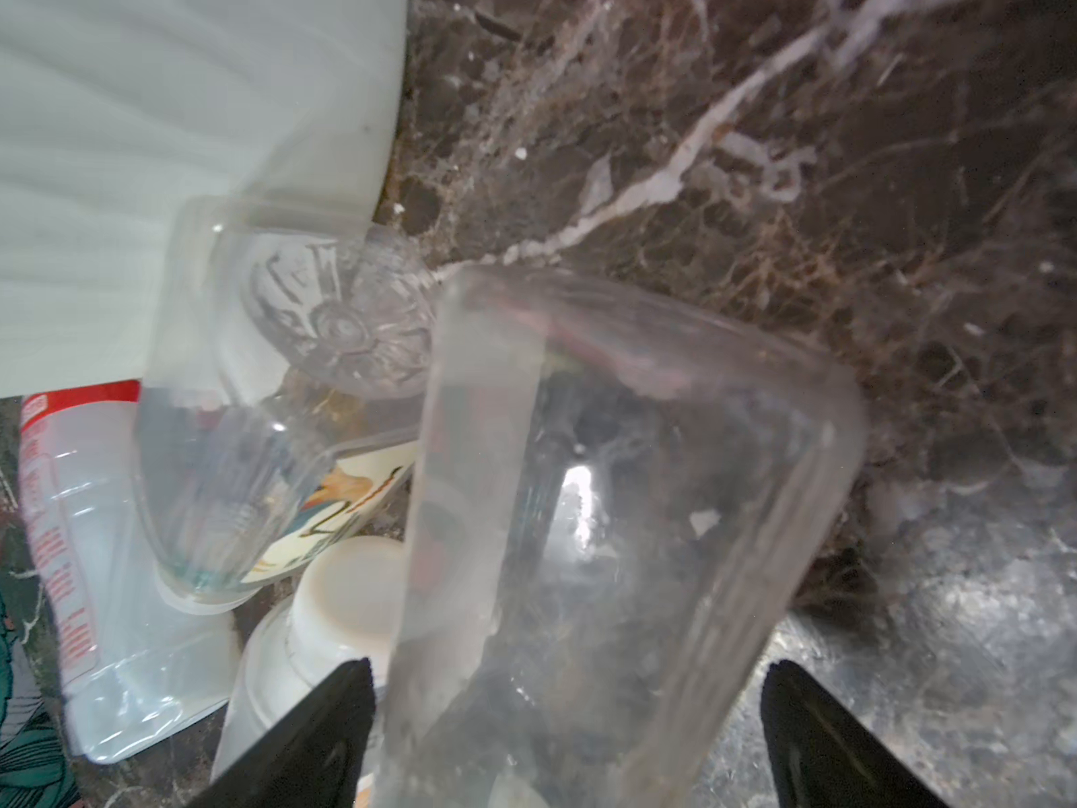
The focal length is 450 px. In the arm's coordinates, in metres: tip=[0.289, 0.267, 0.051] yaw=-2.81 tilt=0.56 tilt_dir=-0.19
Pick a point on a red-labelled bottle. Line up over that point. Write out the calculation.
Red-labelled bottle: at (66, 547)
Spot straight below the gripper: (634, 581)
Error right in the picture ≈ -0.209 m
Error up in the picture ≈ -0.014 m (measured parallel to the ground, though from here the point appears above the landing spot)
Picture right, in the arm's axes = (cos(yaw), sin(yaw)) = (cos(-2.81), sin(-2.81)) = (-0.946, -0.326)
Picture up, in the arm's axes = (-sin(yaw), cos(yaw)) = (0.326, -0.946)
Move = error right × picture right + error up × picture up = -0.209 × (-0.946, -0.326) + (-0.014) × (0.326, -0.946) = (0.193, 0.081) m
New position = tip + move = (0.289, 0.267) + (0.193, 0.081) = (0.482, 0.348) m
Distance to move = √(0.193² + 0.081²) = 0.209 m
Lined up to begin with (within 0.02 m)? 0.209 ≥ 0.02, so no
